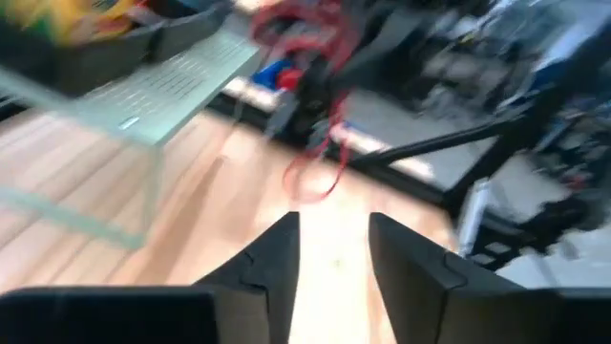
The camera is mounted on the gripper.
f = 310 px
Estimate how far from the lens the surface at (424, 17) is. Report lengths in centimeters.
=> ~20.2 cm
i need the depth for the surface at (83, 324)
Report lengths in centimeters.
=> ~3.5 cm
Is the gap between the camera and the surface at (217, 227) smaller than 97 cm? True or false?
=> true
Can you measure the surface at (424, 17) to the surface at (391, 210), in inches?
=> ~17.0 in
